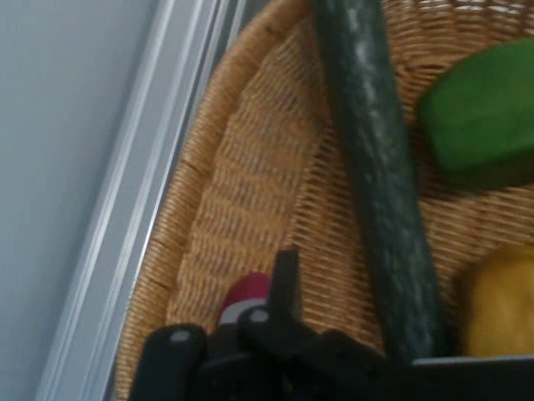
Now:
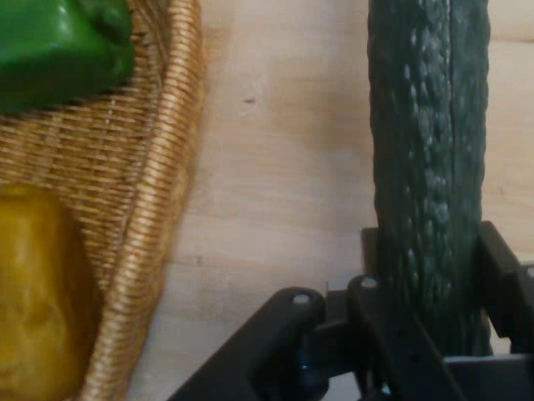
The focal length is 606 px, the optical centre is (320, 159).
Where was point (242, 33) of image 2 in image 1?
out of view
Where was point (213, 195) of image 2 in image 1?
out of view
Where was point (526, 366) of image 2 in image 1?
on the gripper
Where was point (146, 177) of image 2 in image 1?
out of view
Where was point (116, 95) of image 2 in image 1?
out of view
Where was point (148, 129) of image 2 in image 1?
out of view
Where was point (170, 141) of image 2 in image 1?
out of view
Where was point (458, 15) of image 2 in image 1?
out of view
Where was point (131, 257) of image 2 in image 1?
out of view
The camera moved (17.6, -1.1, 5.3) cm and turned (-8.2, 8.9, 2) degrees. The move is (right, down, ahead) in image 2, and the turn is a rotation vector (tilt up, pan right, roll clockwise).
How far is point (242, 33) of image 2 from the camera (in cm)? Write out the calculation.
Same point in image 1: out of view, so can't triangulate
Estimated depth ≈ 29.8 cm
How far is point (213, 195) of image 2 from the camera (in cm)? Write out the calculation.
Same point in image 1: out of view, so can't triangulate
Estimated depth ≈ 28.6 cm
